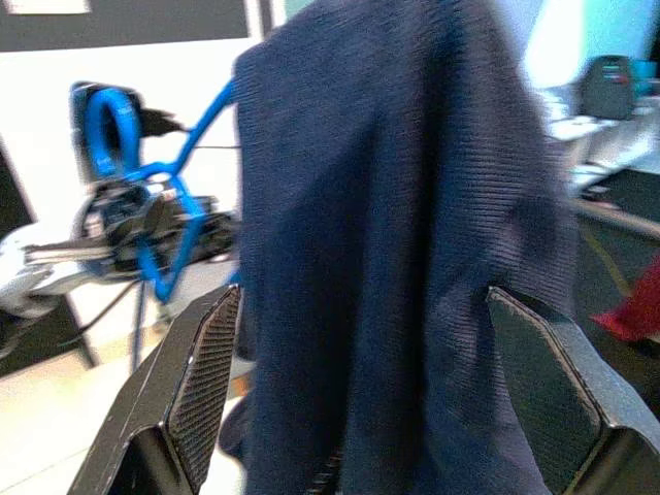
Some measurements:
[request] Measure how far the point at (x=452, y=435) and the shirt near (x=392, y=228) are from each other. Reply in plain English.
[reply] 5.8 cm
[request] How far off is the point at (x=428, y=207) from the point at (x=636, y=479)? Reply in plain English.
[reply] roughly 6.3 cm
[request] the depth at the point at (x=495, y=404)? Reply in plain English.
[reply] Approximately 10.5 cm.
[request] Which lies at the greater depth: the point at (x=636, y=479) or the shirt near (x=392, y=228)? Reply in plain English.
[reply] It would be the shirt near (x=392, y=228).
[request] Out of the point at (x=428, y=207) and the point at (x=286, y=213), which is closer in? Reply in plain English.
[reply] The point at (x=428, y=207) sits closer.
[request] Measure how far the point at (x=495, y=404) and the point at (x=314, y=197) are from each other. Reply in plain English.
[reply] They're about 7.3 cm apart.
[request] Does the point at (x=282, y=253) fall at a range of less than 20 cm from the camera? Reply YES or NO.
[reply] YES.
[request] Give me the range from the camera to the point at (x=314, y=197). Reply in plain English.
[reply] The depth is 12.0 cm.
